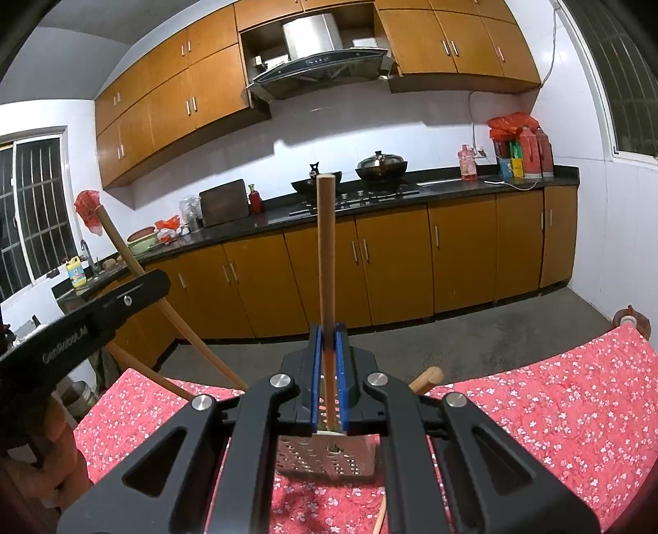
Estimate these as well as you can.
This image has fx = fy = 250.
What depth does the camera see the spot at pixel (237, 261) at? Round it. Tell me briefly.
Approximately 1.4 metres.
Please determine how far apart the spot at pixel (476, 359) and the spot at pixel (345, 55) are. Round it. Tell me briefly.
About 1.8 metres, straight-line.
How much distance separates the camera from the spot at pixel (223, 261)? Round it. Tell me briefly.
The camera is 1.4 metres from the spot at pixel (223, 261).
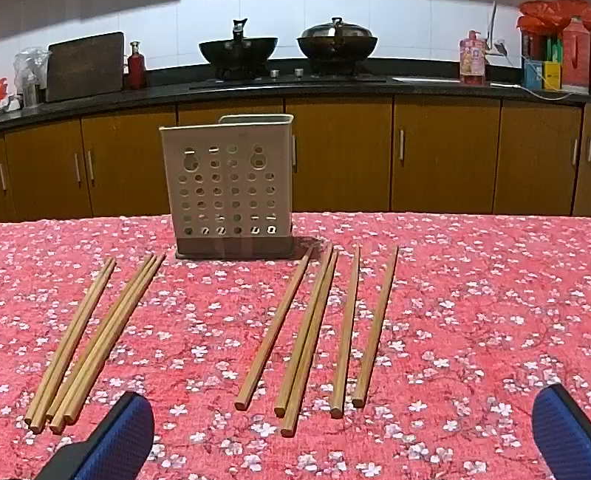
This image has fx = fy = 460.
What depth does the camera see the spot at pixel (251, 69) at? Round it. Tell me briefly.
Approximately 1.7 metres.
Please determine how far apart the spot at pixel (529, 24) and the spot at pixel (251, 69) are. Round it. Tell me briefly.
About 1.3 metres, straight-line.
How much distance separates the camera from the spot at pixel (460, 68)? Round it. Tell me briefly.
The camera is 1.9 metres from the spot at pixel (460, 68).
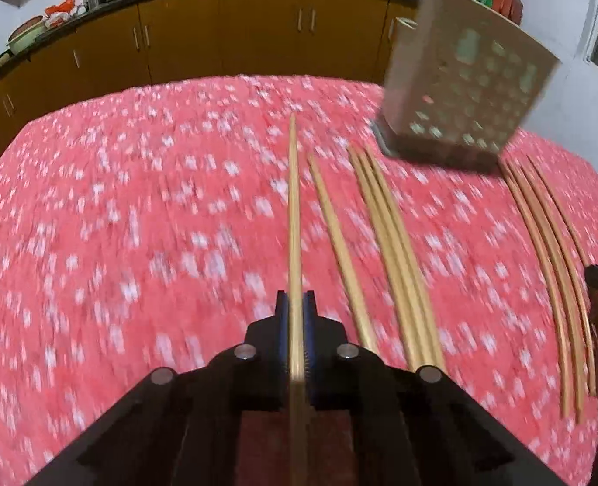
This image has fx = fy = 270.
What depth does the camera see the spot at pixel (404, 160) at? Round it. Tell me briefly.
Approximately 0.2 metres.
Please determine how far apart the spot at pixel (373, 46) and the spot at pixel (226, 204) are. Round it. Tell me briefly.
About 1.3 metres, straight-line.
